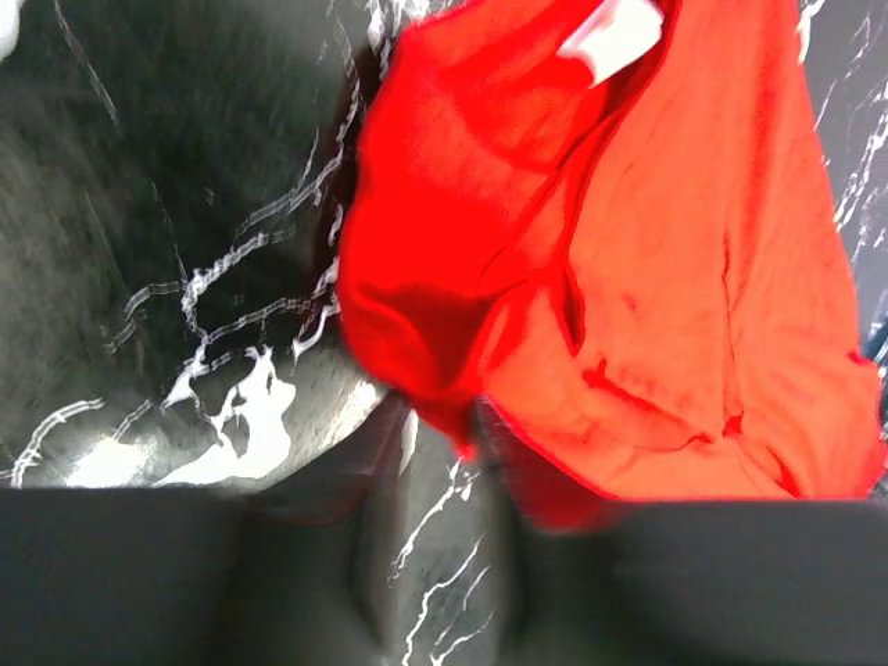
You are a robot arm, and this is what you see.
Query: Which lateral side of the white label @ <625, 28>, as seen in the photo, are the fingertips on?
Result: left
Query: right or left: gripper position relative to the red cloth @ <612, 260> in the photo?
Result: left
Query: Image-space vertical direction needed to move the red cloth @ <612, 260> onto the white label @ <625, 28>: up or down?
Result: up
